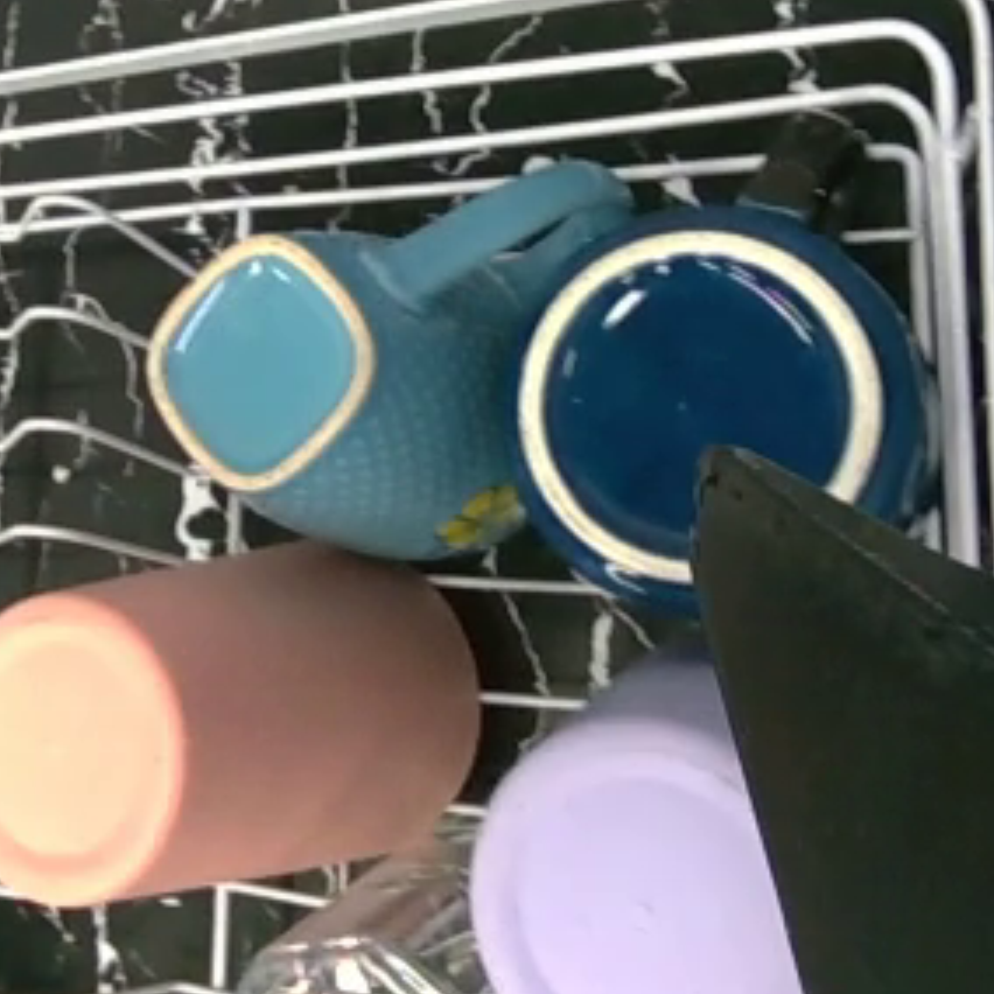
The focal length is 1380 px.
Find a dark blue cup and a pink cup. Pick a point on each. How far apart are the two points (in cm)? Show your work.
Dark blue cup: pixel (701, 327), depth ≈ 27.3 cm
Pink cup: pixel (260, 712), depth ≈ 28.1 cm
Difference in the image plane ≈ 11.8 cm
Depth difference = 28.1 - 27.3 = 0.8 cm
Total distance = √(difference in the image plane² + depth difference²) = √(11.8² + 0.8²) = 11.8 cm
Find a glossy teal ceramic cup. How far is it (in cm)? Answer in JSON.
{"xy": [330, 369], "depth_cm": 28.4}
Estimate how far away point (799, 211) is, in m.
0.279
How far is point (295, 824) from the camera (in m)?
0.298
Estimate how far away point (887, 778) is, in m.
0.098
